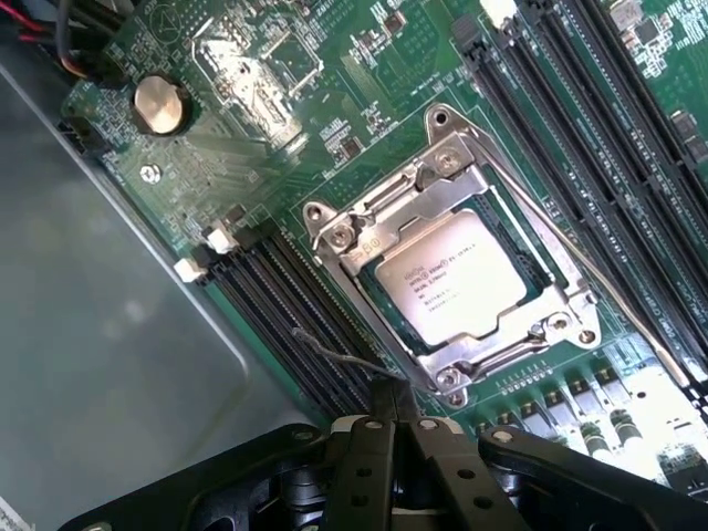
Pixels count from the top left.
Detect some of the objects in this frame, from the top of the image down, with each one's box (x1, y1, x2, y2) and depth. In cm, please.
1. black memory slot: [563, 0, 708, 236], 12.4 cm
2. green motherboard: [63, 0, 708, 462], 15.8 cm
3. black memory slot: [529, 11, 708, 306], 13.3 cm
4. black memory slot: [456, 18, 686, 362], 13.3 cm
5. black memory slot: [503, 43, 708, 353], 13.0 cm
6. silver CPU processor: [303, 104, 601, 407], 15.3 cm
7. metal CPU socket: [375, 210, 527, 345], 15.3 cm

